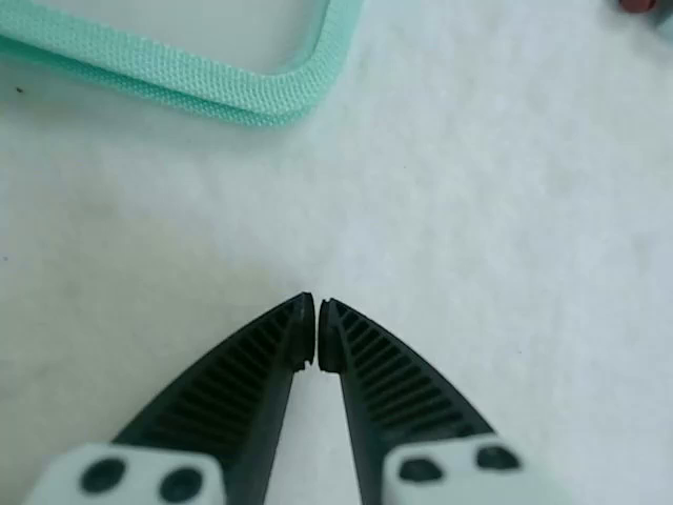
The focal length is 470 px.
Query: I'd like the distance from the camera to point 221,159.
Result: 0.165 m.
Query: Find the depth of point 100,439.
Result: 0.150 m.
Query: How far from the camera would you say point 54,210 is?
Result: 0.155 m.
